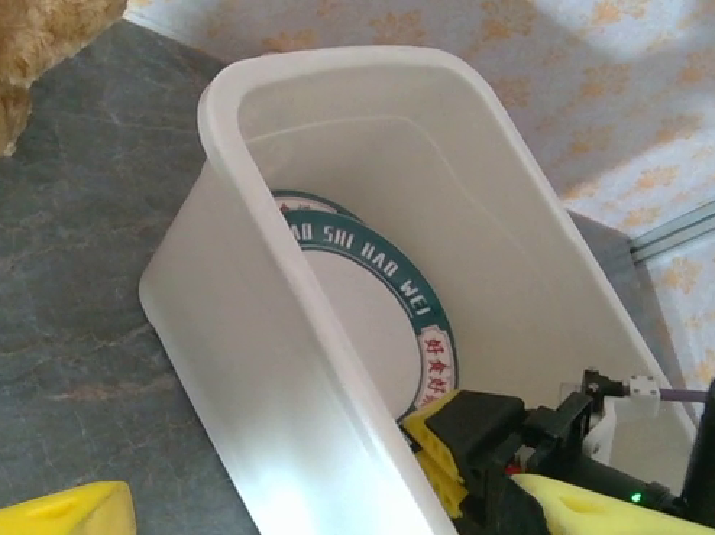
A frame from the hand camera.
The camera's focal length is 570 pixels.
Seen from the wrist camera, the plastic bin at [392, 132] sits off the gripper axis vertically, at 0.3 cm up.
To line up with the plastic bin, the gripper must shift right.
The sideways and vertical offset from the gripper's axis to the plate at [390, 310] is 5.4 cm right and 12.5 cm down.
